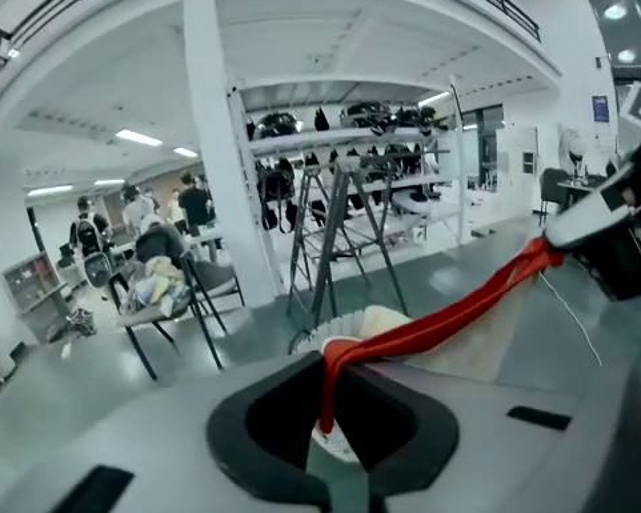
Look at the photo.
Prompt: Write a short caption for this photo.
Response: Gripper holding red fabric in a workshop

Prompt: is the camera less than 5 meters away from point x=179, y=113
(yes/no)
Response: yes

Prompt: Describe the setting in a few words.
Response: A large indoor workspace with a grey floor

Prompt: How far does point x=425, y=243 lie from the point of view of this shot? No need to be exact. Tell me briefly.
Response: Roughly 2.3 meters from the viewpoint.

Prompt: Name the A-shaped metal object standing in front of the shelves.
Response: It is a stepladder.

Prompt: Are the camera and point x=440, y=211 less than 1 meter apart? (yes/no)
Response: no

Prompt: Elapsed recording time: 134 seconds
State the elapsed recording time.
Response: The elapsed recording time is 134 seconds.

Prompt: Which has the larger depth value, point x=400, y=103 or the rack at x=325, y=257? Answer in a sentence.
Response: I think point x=400, y=103.

